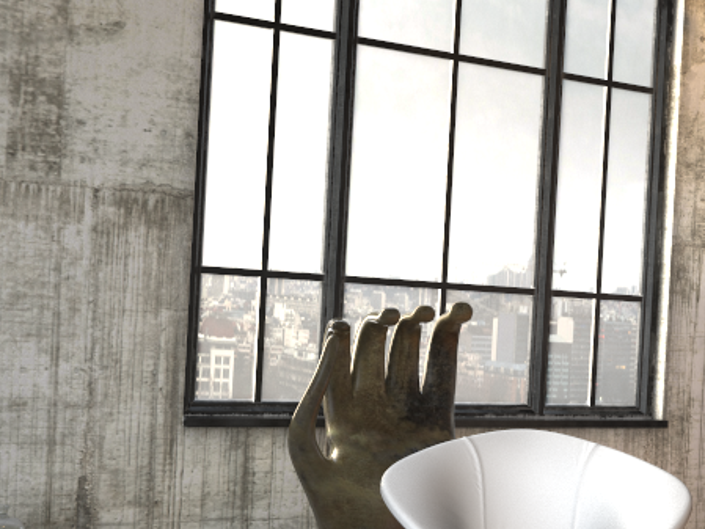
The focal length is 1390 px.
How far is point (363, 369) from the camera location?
5.52 m

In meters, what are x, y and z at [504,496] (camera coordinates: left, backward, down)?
(-0.54, -4.92, 0.83)

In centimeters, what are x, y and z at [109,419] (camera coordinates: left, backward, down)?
(94, -545, 60)

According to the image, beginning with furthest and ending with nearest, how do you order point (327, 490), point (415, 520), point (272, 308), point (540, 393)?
1. point (540, 393)
2. point (272, 308)
3. point (327, 490)
4. point (415, 520)

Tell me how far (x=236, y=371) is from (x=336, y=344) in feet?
2.49

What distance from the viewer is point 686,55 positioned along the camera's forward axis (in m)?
6.86

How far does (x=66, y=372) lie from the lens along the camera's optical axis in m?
5.37

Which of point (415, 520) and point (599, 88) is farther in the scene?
point (599, 88)

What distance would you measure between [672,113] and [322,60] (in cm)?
192

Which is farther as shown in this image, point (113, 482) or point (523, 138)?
point (523, 138)

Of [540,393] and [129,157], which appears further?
[540,393]

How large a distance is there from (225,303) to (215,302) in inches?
1.7

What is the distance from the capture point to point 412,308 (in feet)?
20.4

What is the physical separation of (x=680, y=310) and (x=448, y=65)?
1.72 m

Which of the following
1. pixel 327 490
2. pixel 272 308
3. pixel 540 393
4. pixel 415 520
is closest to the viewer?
pixel 415 520

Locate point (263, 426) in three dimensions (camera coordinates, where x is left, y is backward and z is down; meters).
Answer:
(0.36, -5.70, 0.66)

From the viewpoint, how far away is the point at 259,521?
5745 millimetres

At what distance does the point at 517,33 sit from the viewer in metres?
6.50

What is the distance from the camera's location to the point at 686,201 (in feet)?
22.5

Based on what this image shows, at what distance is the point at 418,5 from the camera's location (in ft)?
20.5

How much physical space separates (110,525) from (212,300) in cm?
99

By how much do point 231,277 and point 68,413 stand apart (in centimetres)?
89

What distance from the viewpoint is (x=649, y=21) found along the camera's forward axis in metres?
6.88
